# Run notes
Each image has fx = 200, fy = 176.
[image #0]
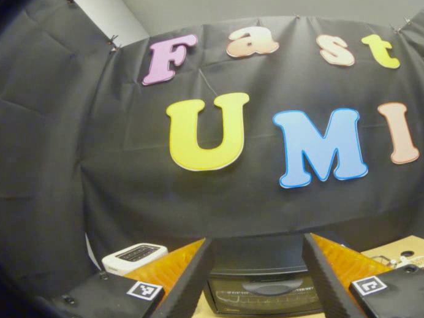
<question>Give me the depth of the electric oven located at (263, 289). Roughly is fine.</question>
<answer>316 mm</answer>
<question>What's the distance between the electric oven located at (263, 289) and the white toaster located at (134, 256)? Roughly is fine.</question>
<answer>404 mm</answer>
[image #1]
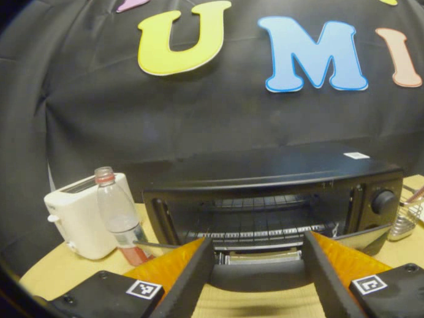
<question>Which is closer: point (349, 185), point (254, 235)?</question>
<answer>Point (349, 185)</answer>
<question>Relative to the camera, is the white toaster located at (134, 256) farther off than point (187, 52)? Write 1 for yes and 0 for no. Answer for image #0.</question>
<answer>0</answer>
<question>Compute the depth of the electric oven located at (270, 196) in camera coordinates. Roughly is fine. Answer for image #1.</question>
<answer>214 mm</answer>
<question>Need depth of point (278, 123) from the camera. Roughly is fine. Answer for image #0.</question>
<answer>717 mm</answer>
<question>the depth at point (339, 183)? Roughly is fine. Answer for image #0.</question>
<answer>621 mm</answer>
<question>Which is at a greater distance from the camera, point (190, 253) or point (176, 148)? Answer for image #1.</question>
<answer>Point (176, 148)</answer>
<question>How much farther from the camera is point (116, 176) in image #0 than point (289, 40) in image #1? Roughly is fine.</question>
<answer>331 mm</answer>
